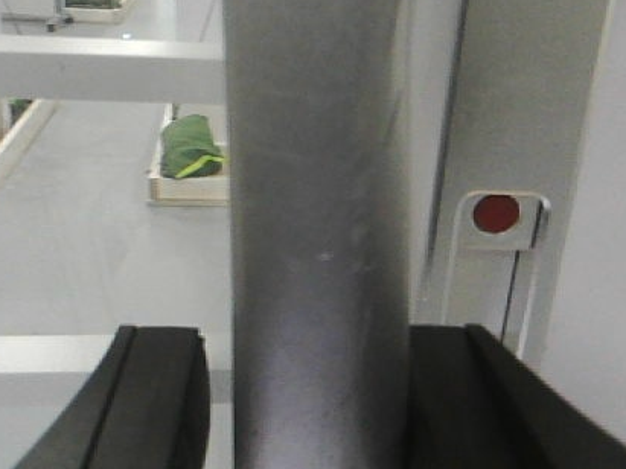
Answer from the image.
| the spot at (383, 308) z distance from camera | 0.09 m |
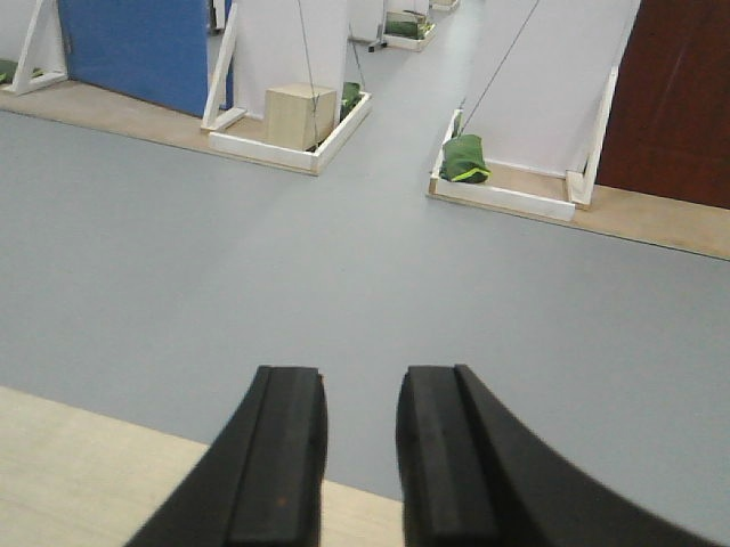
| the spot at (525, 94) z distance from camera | 2.79 m |
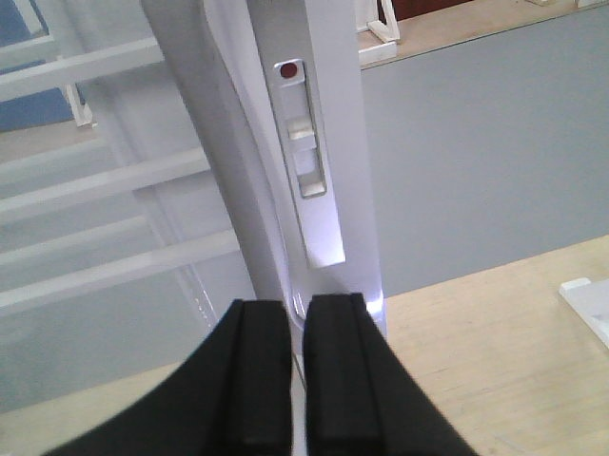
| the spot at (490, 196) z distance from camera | 1.60 m |
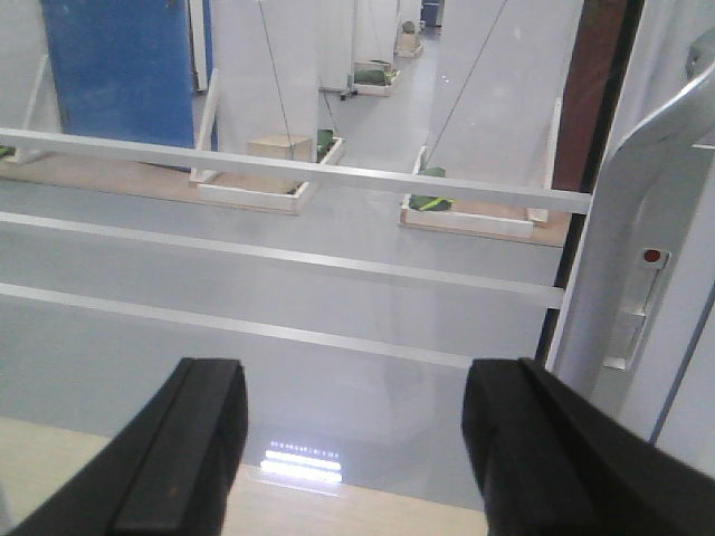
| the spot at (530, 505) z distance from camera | 0.07 m |
